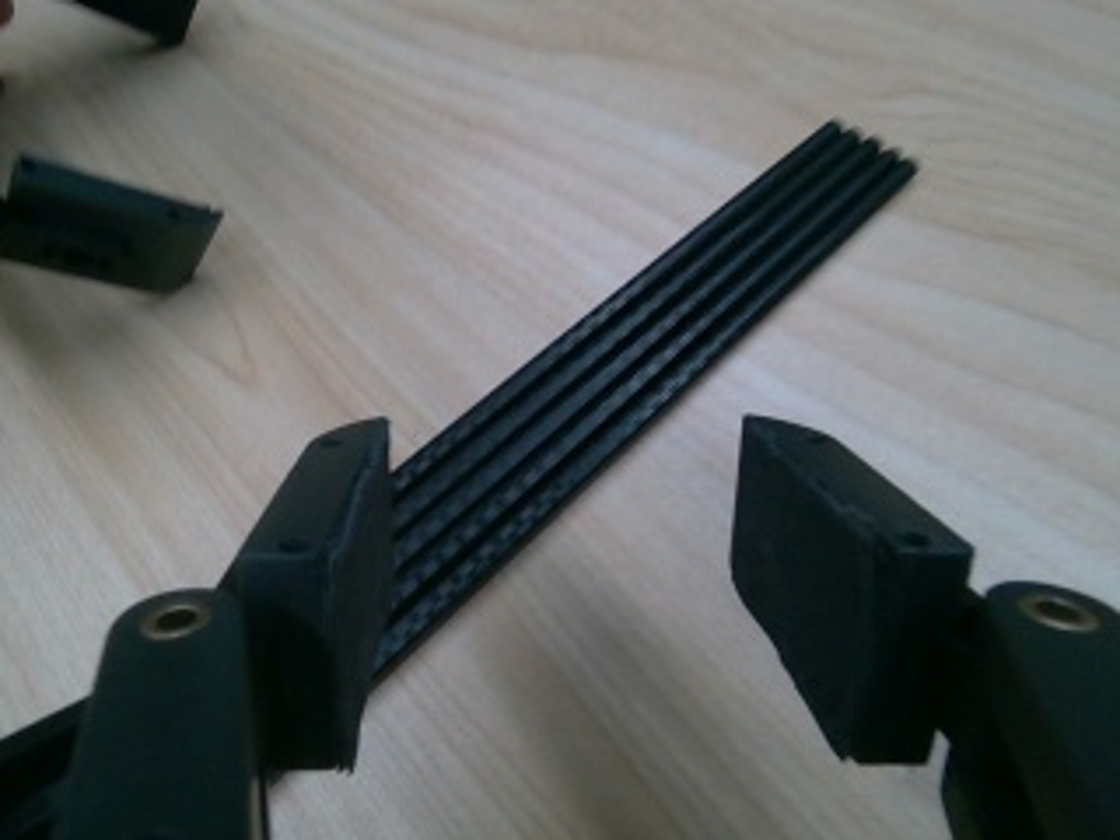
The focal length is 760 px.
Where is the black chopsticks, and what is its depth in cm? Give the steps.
Pixel: (635, 372)
Edge pixels: (561, 336), (650, 430)
Apparent size = sqrt((650 - 561)^2 + (430 - 336)^2) = 129 px
Real size: about 2.7 cm
Distance from the camera = focal length * real size / apparent size = 760 * 2.7 / 129 = 15.9 cm
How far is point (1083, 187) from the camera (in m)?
0.16
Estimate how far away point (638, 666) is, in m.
0.13
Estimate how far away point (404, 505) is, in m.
0.14
